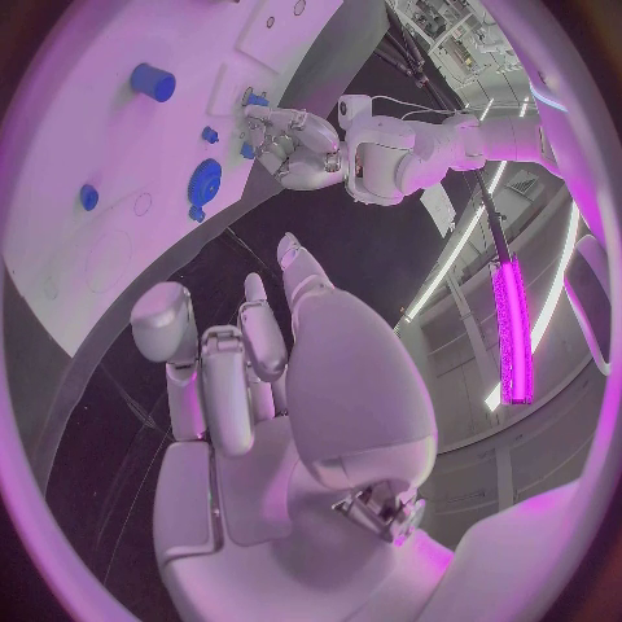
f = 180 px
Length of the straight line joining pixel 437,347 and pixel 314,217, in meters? 2.805
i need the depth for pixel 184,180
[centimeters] 17.0
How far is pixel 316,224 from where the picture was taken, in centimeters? 98.0
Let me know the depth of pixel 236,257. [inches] 37.1
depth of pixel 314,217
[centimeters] 96.5
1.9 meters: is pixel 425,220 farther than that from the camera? no
